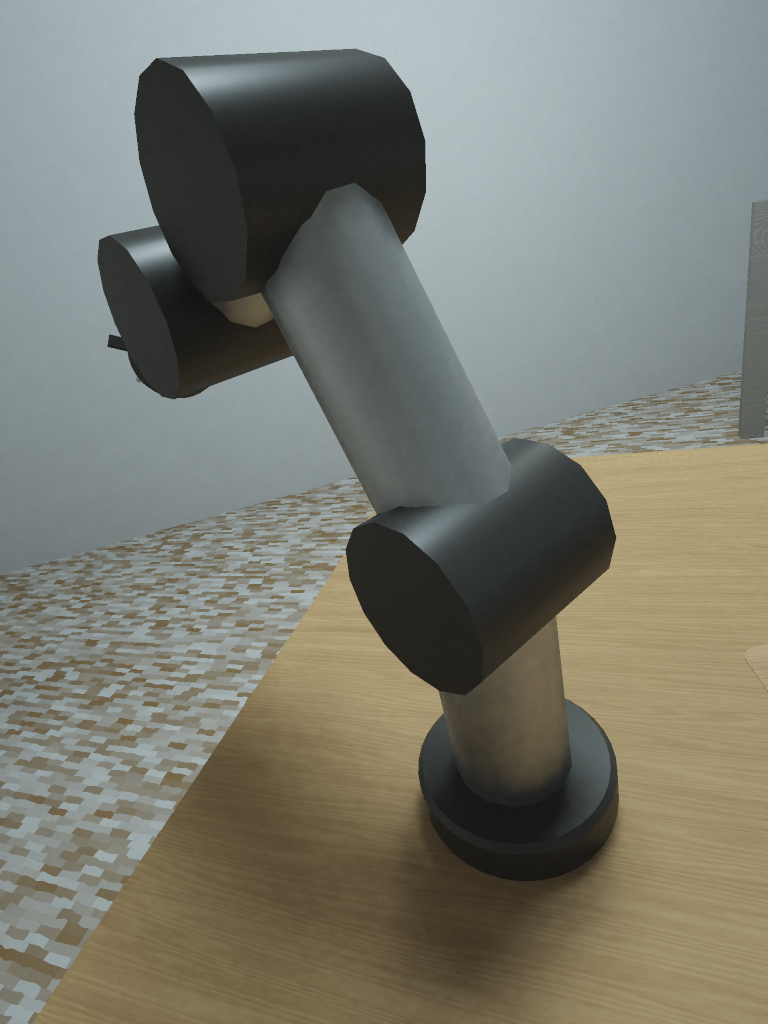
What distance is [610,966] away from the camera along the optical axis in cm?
31.1

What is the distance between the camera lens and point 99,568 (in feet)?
10.065

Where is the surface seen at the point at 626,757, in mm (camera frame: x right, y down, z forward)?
(177, 179, 418)

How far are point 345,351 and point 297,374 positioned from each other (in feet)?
9.646

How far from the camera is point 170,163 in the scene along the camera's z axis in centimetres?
27.9

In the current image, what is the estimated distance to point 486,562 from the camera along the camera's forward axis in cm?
26.8

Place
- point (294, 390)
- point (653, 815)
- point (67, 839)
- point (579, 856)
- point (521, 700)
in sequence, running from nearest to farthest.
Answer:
point (521, 700)
point (579, 856)
point (653, 815)
point (67, 839)
point (294, 390)

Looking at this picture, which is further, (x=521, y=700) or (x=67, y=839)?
(x=67, y=839)

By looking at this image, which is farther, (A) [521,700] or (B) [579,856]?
(B) [579,856]

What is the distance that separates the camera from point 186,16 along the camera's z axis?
2.419 meters

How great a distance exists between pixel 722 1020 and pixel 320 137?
465mm

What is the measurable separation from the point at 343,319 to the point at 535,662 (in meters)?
0.209

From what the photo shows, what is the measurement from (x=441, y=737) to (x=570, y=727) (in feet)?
0.305

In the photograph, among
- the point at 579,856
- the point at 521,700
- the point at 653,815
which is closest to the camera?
the point at 521,700

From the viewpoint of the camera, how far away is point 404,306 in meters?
0.282

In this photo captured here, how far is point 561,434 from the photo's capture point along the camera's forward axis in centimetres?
329.1

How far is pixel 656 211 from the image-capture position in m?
3.081

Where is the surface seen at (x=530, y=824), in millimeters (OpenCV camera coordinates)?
(90, 193, 354)

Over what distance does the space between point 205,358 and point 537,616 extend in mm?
250

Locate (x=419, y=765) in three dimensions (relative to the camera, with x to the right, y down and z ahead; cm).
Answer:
(2.6, 18.3, 41.3)

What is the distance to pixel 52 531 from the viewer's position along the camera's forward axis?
10.605ft

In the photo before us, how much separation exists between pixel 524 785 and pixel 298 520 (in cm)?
275.0

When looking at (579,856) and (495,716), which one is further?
(579,856)
